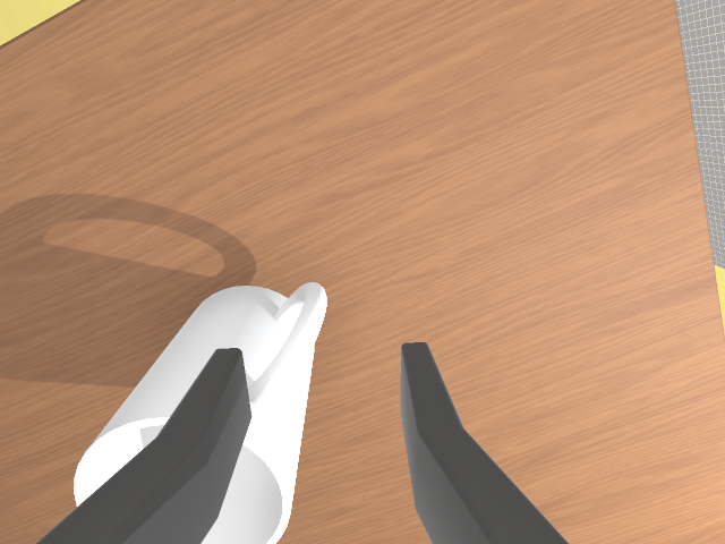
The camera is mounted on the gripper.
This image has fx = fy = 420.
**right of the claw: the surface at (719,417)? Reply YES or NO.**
YES.

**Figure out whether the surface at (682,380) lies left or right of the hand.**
Right.

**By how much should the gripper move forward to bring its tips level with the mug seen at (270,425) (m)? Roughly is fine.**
0.03 m.

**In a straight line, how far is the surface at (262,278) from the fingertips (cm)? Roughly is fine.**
14 cm.

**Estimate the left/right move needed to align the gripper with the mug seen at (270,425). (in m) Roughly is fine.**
Left 0.02 m.

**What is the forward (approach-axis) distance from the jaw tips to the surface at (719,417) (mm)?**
131 mm.

